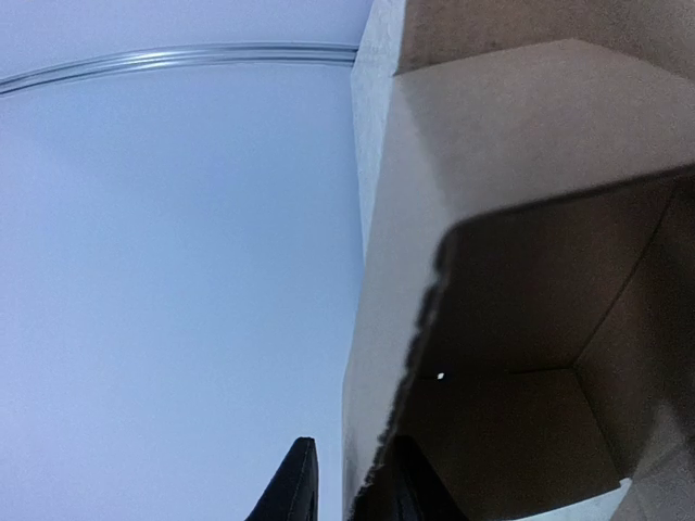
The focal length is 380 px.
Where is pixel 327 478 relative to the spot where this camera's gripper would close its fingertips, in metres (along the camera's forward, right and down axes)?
(0.417, -0.033, 0.274)

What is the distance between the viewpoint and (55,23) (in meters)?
0.439

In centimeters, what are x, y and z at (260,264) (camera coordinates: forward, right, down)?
(55.7, -13.1, 0.5)

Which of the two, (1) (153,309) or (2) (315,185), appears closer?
(1) (153,309)

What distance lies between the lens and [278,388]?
1.728 ft

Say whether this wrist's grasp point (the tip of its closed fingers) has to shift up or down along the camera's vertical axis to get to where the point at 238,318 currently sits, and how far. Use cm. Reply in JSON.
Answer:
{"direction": "down", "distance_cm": 3.2}

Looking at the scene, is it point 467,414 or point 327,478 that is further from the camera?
point 327,478

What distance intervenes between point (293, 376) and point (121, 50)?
66.4 cm

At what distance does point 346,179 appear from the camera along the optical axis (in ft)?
1.990

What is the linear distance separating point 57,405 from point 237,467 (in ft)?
1.012

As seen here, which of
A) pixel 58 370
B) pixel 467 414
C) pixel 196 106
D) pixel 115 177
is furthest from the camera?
pixel 196 106

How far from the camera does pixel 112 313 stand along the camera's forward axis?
1.646 ft

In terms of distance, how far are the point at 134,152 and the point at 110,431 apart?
1.473 feet

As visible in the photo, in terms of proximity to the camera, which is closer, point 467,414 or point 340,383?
point 467,414

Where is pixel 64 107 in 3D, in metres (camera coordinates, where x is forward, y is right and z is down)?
(0.545, -0.537, -0.289)

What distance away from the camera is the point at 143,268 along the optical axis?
0.524 meters

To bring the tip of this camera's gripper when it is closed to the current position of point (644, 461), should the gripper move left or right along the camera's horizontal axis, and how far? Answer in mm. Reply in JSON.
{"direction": "right", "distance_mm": 111}

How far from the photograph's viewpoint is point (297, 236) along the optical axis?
0.575 metres

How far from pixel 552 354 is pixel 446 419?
0.182ft

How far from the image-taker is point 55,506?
1.347 ft

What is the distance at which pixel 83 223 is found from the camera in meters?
0.517

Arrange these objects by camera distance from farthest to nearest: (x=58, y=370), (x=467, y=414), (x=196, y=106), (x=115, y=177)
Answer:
(x=196, y=106), (x=115, y=177), (x=58, y=370), (x=467, y=414)

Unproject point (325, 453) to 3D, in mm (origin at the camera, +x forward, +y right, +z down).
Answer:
(518, -35, 284)

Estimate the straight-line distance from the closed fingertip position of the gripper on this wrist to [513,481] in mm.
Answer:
83

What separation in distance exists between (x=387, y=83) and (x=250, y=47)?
0.349 metres

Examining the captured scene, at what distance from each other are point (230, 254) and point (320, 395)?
0.808 ft

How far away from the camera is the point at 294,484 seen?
69mm
